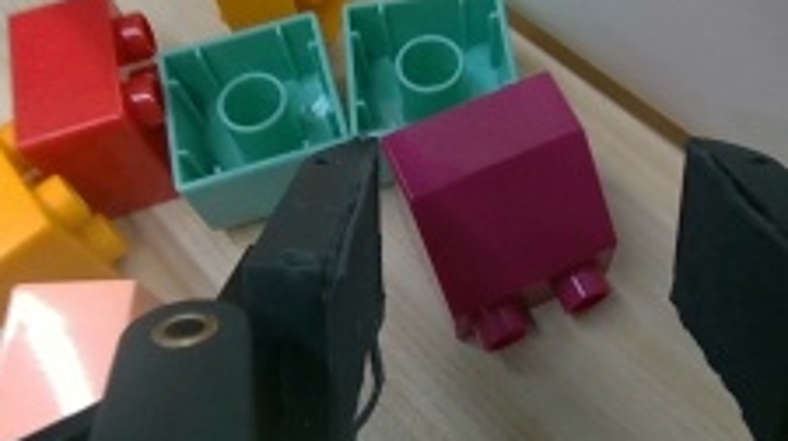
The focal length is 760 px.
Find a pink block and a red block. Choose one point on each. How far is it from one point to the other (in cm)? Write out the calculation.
Pink block: at (64, 323), depth ≈ 11.2 cm
Red block: at (495, 162), depth ≈ 12.2 cm
Offset across the image ≈ 6.8 cm
Depth offset = 12.2 − 11.2 = 1.0 cm
Straight-line distance = √(offset across the image² + depth offset²) = √(6.8² + 1.0²) = 6.9 cm
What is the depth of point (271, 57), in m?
0.152
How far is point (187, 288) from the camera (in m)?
0.147
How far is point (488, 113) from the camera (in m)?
0.127
